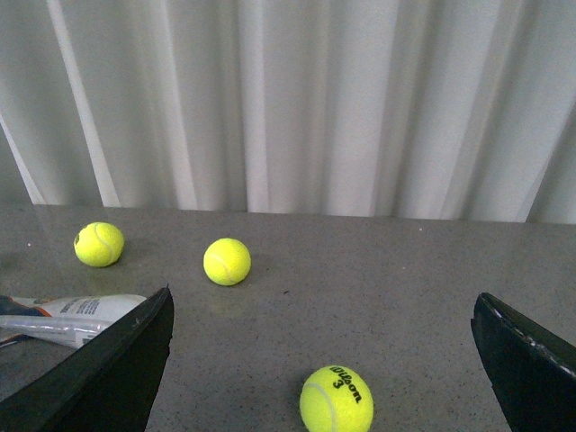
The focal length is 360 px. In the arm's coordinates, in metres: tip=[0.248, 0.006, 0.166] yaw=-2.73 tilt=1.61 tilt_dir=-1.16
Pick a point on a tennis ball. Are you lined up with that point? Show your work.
Tennis ball: pixel (337, 404)
Going straight down, the gripper lands: below the image
Offset right in the image ≈ 0.029 m
Offset up in the image ≈ 0.119 m
Image right, in the arm's axes = (cos(yaw), sin(yaw)) = (cos(-2.73), sin(-2.73)) = (-0.916, -0.400)
Image up, in the arm's axes = (-sin(yaw), cos(yaw)) = (0.400, -0.916)
Move = offset right × image right + offset up × image up = 0.029 × (-0.916, -0.400) + 0.119 × (0.400, -0.916) = (0.021, -0.121) m
New position = tip + move = (0.248, 0.006) + (0.021, -0.121) = (0.269, -0.115) m
Length of the move = √(0.021² + (-0.121)²) = 0.123 m
Lined up (within 0.02 m)? 0.123 ≥ 0.02, so no
